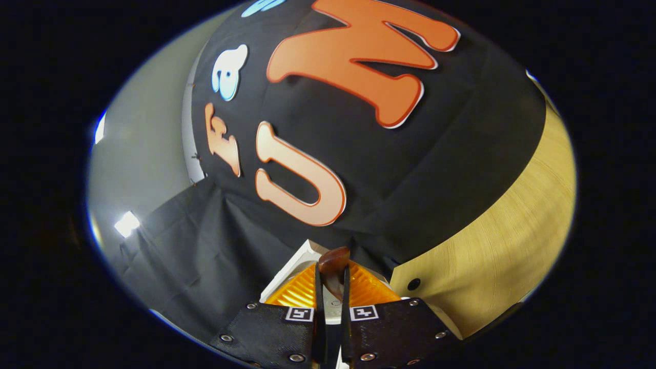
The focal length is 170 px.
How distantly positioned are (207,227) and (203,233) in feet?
0.169

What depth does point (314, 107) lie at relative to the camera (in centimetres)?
30.3

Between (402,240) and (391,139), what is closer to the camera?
(391,139)

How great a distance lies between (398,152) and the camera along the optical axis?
0.299m

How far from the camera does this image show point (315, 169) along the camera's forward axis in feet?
1.320

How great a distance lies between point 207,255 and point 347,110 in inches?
39.84

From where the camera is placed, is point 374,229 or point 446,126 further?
point 374,229

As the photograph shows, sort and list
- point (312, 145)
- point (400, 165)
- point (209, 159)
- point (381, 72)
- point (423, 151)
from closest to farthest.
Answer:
point (381, 72), point (423, 151), point (400, 165), point (312, 145), point (209, 159)

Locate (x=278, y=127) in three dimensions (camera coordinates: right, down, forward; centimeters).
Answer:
(-12.8, -17.1, 37.0)

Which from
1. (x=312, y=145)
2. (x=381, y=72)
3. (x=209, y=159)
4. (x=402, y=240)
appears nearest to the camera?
(x=381, y=72)

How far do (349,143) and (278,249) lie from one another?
0.737 meters

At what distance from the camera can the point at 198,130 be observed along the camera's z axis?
2.106ft

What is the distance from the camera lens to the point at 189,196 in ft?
2.753

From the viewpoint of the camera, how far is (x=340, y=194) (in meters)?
0.418

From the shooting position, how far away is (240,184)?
66.3 cm

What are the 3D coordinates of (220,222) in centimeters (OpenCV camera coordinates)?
(-66.0, 23.7, 80.7)

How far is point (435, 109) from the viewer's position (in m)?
0.220

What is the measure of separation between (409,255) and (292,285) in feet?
1.813

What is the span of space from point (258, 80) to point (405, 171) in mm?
439

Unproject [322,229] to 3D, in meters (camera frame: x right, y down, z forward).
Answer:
(-0.028, 0.169, 0.572)

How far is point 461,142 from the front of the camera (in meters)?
0.237

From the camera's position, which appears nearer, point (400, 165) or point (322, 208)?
point (400, 165)

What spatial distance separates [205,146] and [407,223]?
1003mm
